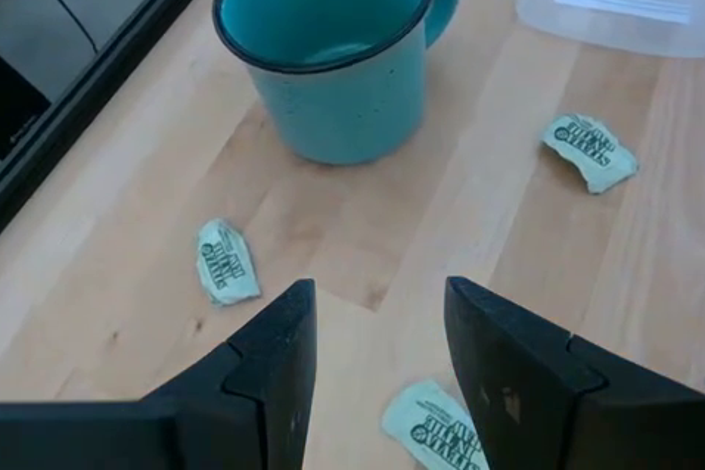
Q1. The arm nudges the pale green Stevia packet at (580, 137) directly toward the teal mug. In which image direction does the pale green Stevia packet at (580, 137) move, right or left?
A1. left

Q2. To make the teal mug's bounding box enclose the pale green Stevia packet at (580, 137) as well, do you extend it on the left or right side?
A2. right

